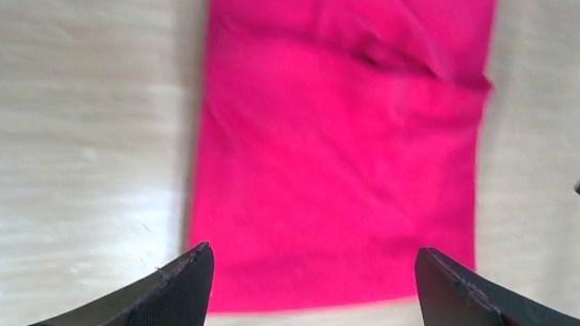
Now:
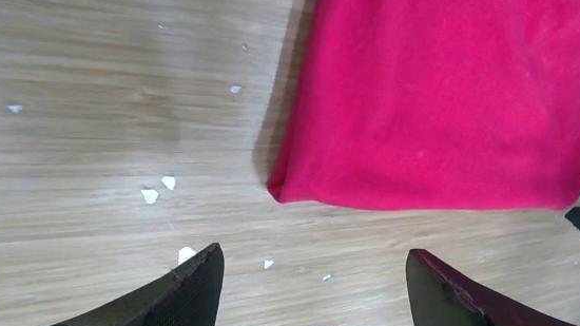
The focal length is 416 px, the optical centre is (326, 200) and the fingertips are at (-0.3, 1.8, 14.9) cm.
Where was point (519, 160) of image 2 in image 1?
[397, 262]
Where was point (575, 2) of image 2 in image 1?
[397, 148]
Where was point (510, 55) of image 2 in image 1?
[355, 192]
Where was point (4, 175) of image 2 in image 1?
out of view
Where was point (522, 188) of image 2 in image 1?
[405, 283]
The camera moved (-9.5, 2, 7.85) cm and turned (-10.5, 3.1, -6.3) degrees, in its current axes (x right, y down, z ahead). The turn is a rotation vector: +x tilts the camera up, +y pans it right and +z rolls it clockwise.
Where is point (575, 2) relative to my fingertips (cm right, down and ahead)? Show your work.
In image 1: (397, 148)
Lens distortion: small
With the camera's turn undone = (397, 148) rotated by (10.5, -3.1, 6.3) degrees = (386, 76)
Disparity in x = 386 - 575 = -189 px
Pixels from centre = 386 - 326 = 60 px
Depth = (focal length * move right - pixels from centre * move ahead) / disparity = (416 * (-9.5) - 60 * 7.85) / (-189) = (-3952 - 471) / (-189) = -4423 / (-189) = 23.4 cm
Right of the camera ~ 14.2 cm
Down from the camera ~ -11.3 cm
Offset = (right, down, depth) - fingertips = (14.2, -11.3, 23.4) - (-0.3, 1.8, 14.9) = (14.5, -13.1, 8.5) cm
Between the fingers? no
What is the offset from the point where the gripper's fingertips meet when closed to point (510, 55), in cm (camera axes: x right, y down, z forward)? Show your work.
In image 1: (355, 192)
Lens distortion: small
With the camera's turn undone = (355, 192) rotated by (10.5, -3.1, 6.3) degrees = (338, 117)
Disparity in x = 338 - 510 = -172 px
Pixels from centre = 338 - 326 = 12 px
Depth = (focal length * move right - pixels from centre * move ahead) / disparity = (416 * (-9.5) - 12 * 7.85) / (-172) = (-3952 - 94.2) / (-172) = -4046.2 / (-172) = 23.5 cm
Right of the camera ~ 10.5 cm
Down from the camera ~ -8.3 cm
Offset = (right, down, depth) - fingertips = (10.5, -8.3, 23.5) - (-0.3, 1.8, 14.9) = (10.8, -10.1, 8.6) cm
Between the fingers? no
